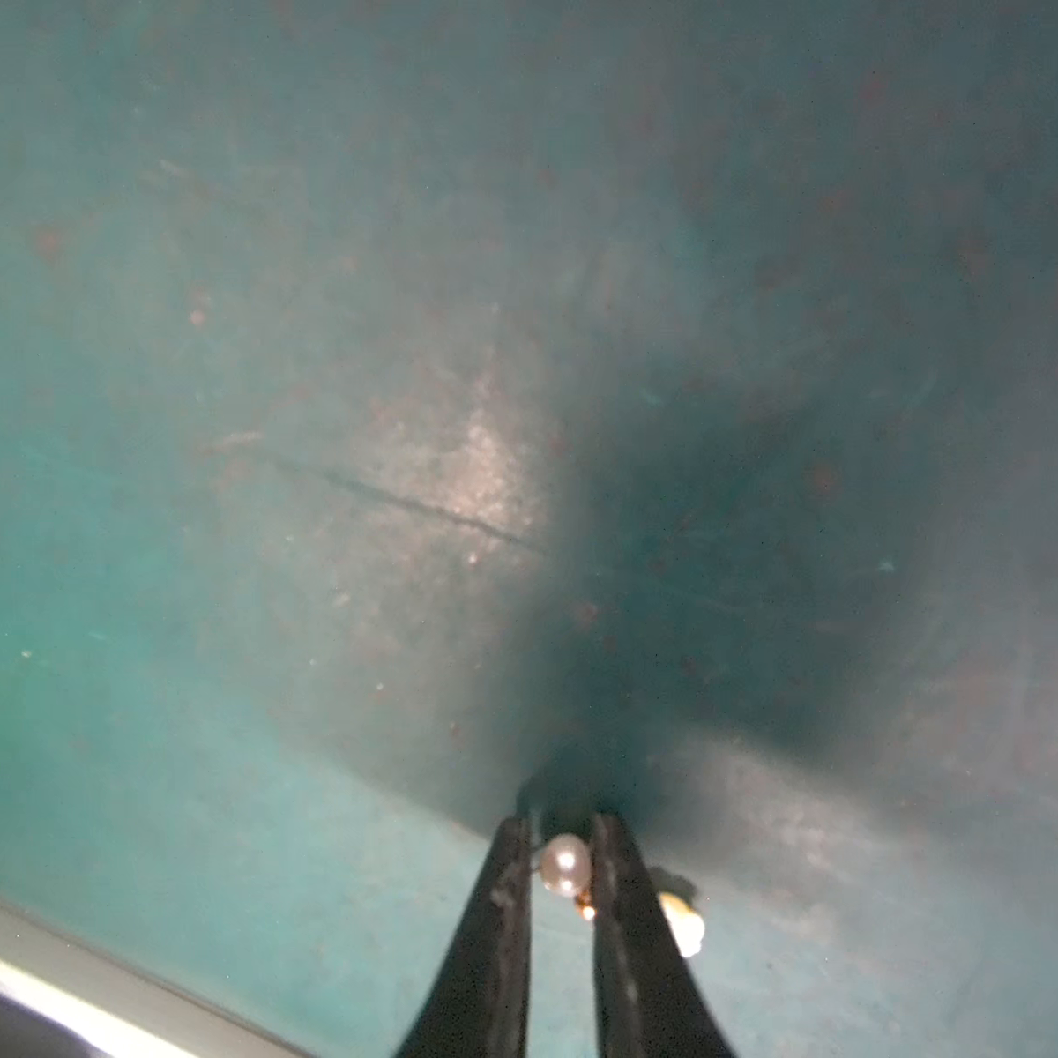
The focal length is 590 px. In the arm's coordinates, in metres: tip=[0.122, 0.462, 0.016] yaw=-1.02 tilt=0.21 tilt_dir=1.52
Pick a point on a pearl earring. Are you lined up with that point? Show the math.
Pearl earring: at (563, 865)
Going straight down, the gripper lands at: (545, 858)
Offset right in the picture ≈ 0.003 m
Offset up in the picture ≈ 0.002 m
Picture right, in the arm's axes = (cos(yaw), sin(yaw)) = (cos(-1.02), sin(-1.02)) = (0.523, -0.852)
Picture up, in the arm's axes = (-sin(yaw), cos(yaw)) = (0.852, 0.523)
Move = offset right · picture right + offset up · picture up = 0.003 · (0.523, -0.852) + 0.002 · (0.852, 0.523) = (0.003, -0.002) m
Target = tip + move = (0.122, 0.462) + (0.003, -0.002) = (0.125, 0.460) m
Distance to move = √(0.003² + (-0.002)²) = 0.004 m
Lined up (within 0.02 m)? 0.004 < 0.02, so yes
